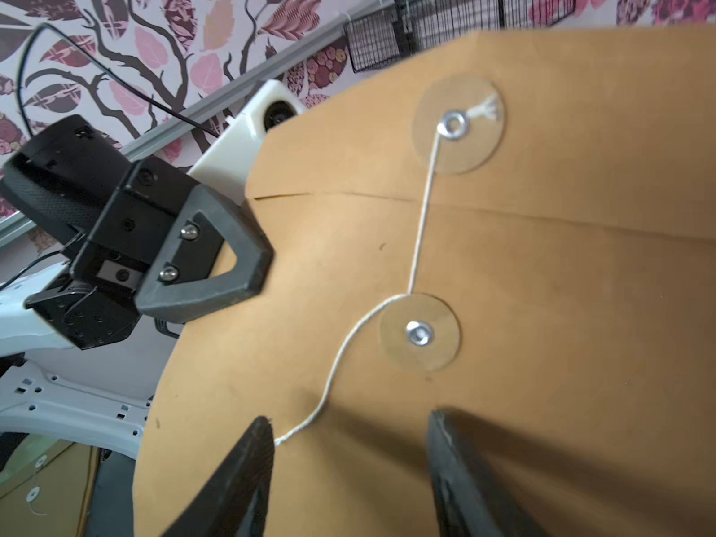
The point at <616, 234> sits 7.4 cm from the camera.
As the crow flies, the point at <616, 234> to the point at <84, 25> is 70.8 cm.
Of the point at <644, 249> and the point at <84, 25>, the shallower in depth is the point at <644, 249>.
